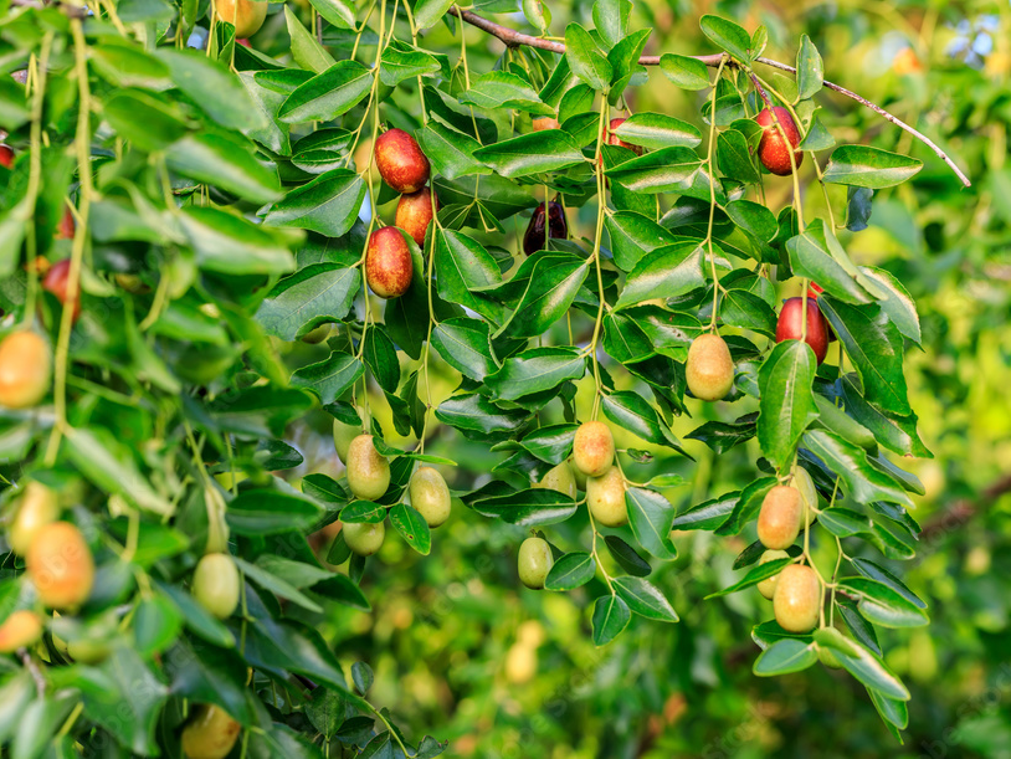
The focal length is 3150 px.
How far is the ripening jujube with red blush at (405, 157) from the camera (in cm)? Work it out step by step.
Endpoints: (383, 133), (418, 190)
True size ≈ 2.5 cm
Size in the image = √((418 - 383)² + (190 - 133)²) = 67 px
Depth = focal length × true size / size in the image = 3150 × 2.5 / 67 = 117.5 cm
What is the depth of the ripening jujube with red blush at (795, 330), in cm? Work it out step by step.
Endpoints: (817, 304), (817, 362)
True size ≈ 2.1 cm
Size in the image = 362 - 304 = 58 px
Depth = focal length × true size / size in the image = 3150 × 2.1 / 58 = 114.1 cm
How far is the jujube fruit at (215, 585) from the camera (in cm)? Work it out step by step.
Endpoints: (219, 552), (219, 618)
True size ≈ 2.2 cm
Size in the image = 618 - 552 = 66 px
Depth = focal length × true size / size in the image = 3150 × 2.2 / 66 = 105.0 cm
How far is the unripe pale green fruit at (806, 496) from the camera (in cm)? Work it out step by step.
Endpoints: (795, 465), (812, 521)
True size ≈ 2.1 cm
Size in the image = √((812 - 795)² + (521 - 465)²) = 59 px
Depth = focal length × true size / size in the image = 3150 × 2.1 / 59 = 112.1 cm
